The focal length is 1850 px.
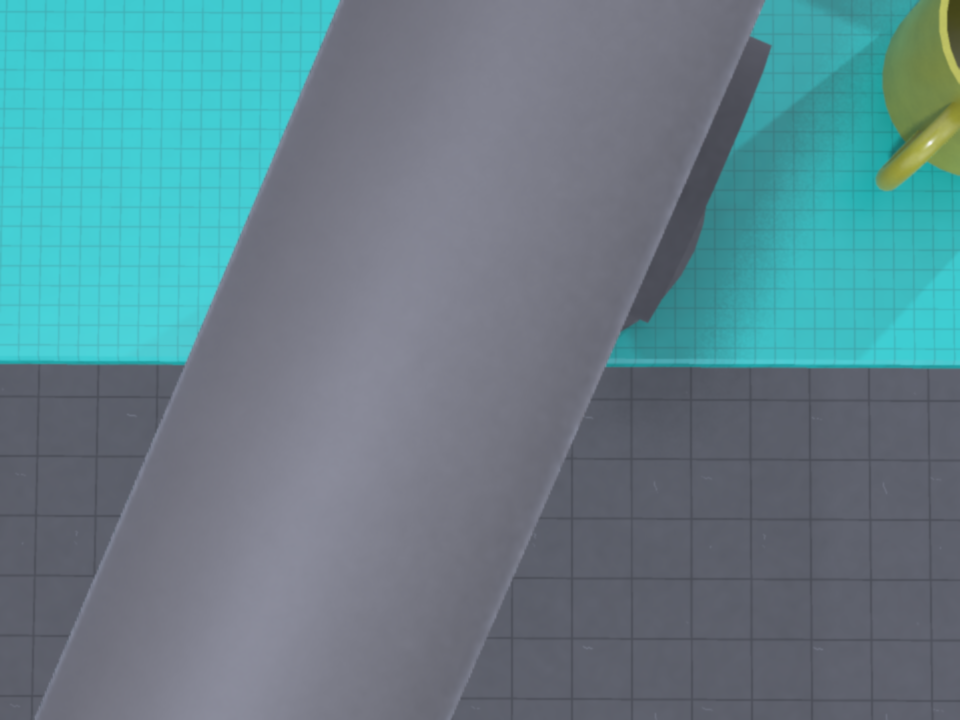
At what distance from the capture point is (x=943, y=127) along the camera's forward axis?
2.452 feet

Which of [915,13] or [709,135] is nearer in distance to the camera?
[709,135]

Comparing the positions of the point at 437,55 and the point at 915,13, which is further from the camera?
the point at 915,13

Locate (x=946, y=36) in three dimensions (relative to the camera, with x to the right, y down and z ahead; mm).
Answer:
(185, -129, 736)

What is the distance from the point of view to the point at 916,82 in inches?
30.89

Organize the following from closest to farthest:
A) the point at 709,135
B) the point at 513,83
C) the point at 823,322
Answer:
the point at 513,83 → the point at 709,135 → the point at 823,322

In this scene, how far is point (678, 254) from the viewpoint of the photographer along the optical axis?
2.028ft

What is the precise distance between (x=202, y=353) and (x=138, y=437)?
4.618 ft

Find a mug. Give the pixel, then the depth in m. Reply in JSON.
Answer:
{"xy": [924, 91], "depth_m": 0.778}

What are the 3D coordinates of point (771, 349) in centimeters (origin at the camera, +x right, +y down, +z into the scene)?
(13.1, -0.5, 83.4)

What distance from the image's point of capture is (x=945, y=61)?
738mm

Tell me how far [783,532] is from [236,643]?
1435 millimetres

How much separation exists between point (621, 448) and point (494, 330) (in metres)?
1.406

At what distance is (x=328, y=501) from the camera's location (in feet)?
1.181

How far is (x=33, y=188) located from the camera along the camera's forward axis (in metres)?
0.840

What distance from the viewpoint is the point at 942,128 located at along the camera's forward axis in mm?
747

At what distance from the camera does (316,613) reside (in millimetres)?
361

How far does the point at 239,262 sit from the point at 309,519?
57 millimetres
